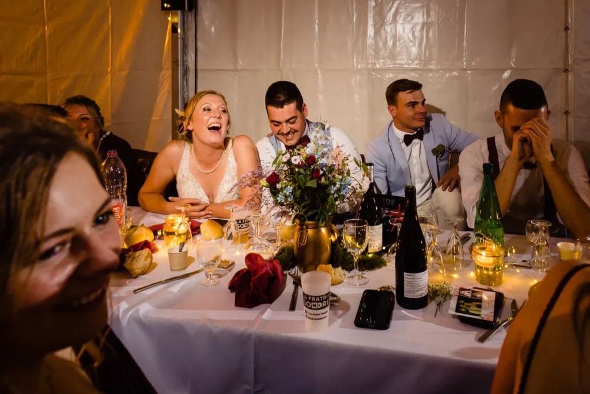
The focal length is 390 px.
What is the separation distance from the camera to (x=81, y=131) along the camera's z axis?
1.92 ft

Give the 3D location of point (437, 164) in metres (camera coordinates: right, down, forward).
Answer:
(1.18, -0.27, 3.22)

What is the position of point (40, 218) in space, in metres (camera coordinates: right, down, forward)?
(-0.26, 0.02, 0.39)

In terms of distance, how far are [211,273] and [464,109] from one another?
2.49m

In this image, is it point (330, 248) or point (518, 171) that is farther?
point (518, 171)

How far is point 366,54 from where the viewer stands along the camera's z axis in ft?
10.1

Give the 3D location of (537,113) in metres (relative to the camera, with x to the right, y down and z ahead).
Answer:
(1.51, -0.52, 2.42)

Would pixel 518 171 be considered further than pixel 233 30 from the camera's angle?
No

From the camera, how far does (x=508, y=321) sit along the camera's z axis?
103cm

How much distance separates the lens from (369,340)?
3.27 feet

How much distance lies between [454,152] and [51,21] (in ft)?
11.5

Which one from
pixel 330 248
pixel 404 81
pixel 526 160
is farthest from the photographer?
pixel 404 81

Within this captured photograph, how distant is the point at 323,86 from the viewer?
3219 millimetres

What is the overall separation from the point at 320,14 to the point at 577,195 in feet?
7.35

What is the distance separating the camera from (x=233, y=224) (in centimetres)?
166

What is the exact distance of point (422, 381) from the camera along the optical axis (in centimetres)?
94

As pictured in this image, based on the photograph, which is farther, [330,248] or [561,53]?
[561,53]

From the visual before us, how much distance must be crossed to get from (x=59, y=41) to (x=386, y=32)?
8.92 ft

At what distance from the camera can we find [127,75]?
343cm

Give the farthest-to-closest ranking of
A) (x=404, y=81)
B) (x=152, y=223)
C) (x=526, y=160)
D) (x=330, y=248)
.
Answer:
(x=404, y=81), (x=526, y=160), (x=152, y=223), (x=330, y=248)

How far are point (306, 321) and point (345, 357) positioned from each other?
136mm

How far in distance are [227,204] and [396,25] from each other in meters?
1.97

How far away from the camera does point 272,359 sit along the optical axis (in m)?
1.05
